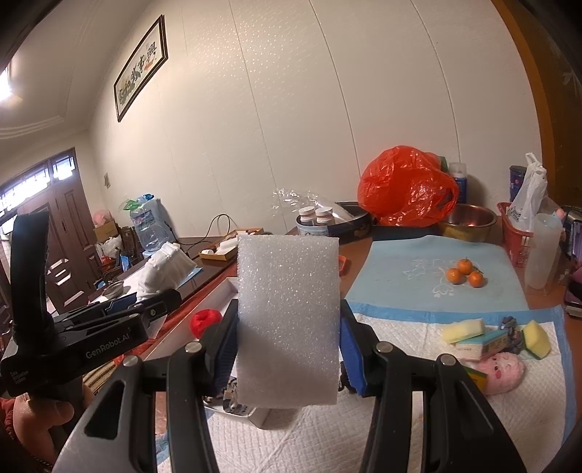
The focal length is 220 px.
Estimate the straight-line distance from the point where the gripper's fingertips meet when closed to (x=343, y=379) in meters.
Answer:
0.198

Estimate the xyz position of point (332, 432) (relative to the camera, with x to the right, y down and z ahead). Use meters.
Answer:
(0.053, 0.226, 0.198)

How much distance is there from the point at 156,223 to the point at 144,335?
1757mm

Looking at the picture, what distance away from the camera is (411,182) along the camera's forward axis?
515 millimetres

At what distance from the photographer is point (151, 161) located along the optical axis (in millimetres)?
1454

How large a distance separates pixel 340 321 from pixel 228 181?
1162 millimetres

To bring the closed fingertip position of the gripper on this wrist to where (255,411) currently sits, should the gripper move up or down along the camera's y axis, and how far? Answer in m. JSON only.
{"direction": "down", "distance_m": 0.162}

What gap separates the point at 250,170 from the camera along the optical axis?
103.5 cm

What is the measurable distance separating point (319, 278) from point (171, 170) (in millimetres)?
1596

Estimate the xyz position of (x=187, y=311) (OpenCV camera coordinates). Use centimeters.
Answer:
(-34.8, 22.4, 69.3)

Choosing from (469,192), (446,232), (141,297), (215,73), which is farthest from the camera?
(215,73)

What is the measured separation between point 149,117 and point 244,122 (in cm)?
99.9

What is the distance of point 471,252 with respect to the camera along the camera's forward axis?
42.2cm

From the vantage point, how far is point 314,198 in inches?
31.82

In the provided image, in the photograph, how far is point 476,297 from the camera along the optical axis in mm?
310

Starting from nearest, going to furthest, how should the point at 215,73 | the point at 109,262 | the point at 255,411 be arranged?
the point at 255,411 → the point at 215,73 → the point at 109,262

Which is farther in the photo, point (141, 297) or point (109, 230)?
point (109, 230)

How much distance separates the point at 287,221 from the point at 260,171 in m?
0.272

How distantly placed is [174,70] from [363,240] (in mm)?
1485

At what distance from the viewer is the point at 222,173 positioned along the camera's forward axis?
113.6 centimetres

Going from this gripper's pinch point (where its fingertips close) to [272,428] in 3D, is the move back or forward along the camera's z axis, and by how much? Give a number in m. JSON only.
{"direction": "forward", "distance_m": 0.089}

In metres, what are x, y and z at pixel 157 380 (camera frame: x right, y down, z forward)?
(-0.047, 0.048, 0.059)

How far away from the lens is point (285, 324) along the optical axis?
0.342 feet

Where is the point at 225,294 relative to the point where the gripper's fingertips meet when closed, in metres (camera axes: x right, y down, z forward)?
(-0.160, 0.086, 0.408)

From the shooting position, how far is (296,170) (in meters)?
0.919

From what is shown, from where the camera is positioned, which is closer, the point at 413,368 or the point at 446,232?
the point at 413,368

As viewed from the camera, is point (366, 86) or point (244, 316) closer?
point (244, 316)
